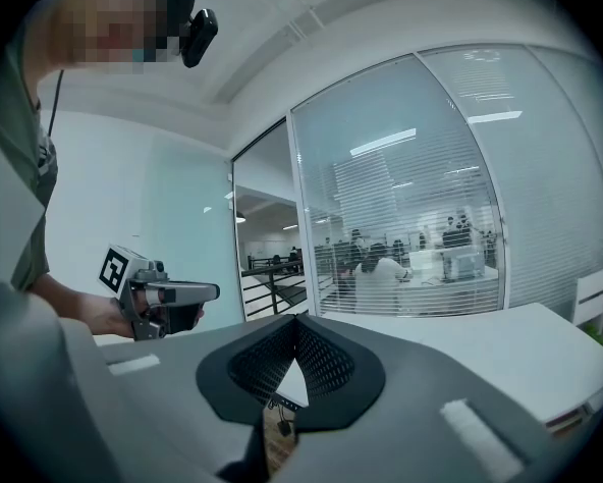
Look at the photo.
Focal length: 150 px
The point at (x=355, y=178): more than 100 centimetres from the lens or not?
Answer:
no
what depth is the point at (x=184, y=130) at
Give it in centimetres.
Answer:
122.0 centimetres from the camera.
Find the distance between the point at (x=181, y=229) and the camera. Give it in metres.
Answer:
It's roughly 1.206 metres from the lens.
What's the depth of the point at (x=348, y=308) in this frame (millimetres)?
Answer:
870 millimetres.
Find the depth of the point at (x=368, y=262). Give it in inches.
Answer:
Roughly 31.8 inches from the viewpoint.
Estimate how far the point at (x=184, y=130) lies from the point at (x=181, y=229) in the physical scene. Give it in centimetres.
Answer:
Straight line: 112.2 centimetres.
